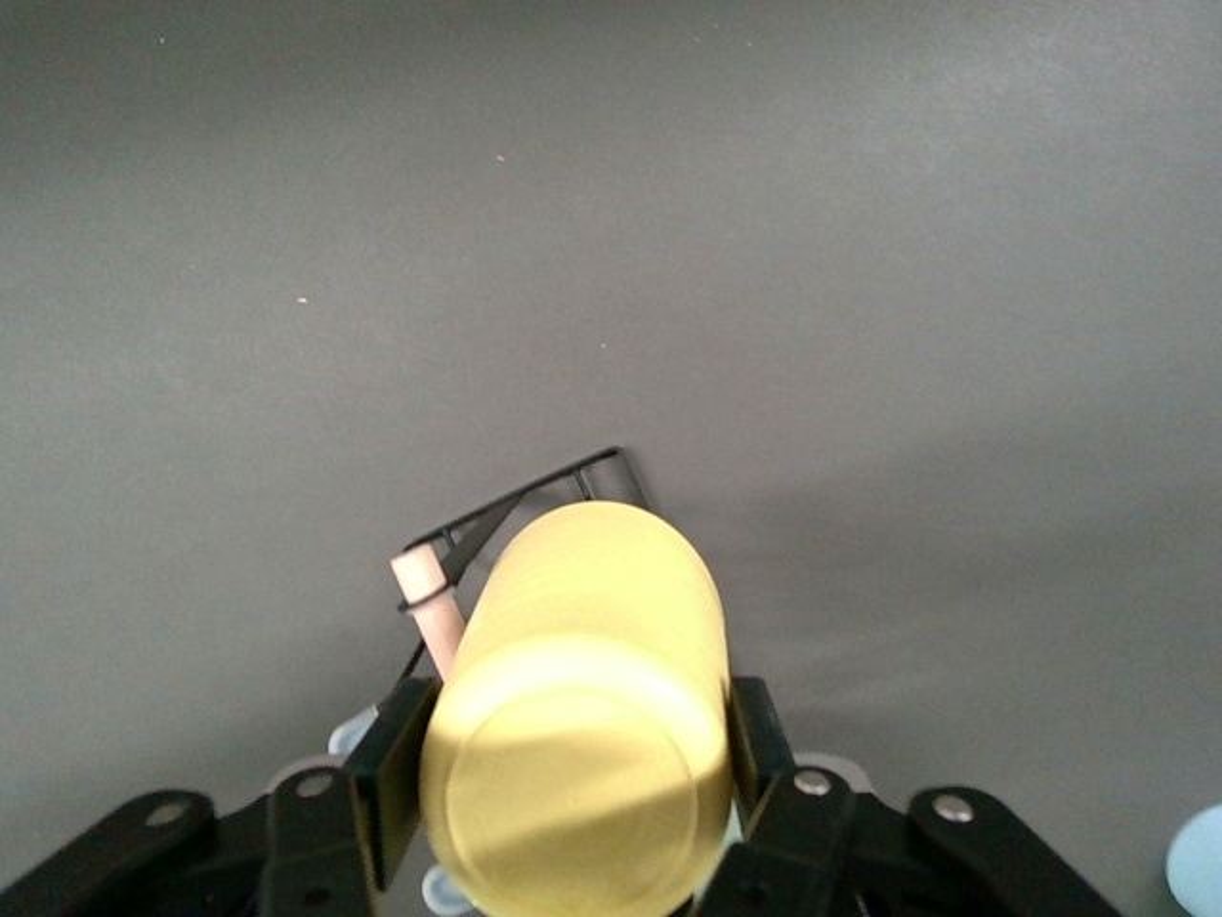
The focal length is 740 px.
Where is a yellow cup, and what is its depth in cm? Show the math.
Location: (575, 765)
Edge pixels: (436, 708), (724, 708)
Span in pixels = 724 - 436 = 288 px
Real span ~ 5.2 cm
Distance from the camera = focal length * real span / span in pixels = 740 * 5.2 / 288 = 13.4 cm
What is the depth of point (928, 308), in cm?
39.2
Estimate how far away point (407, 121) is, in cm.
38.4
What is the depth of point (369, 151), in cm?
38.6
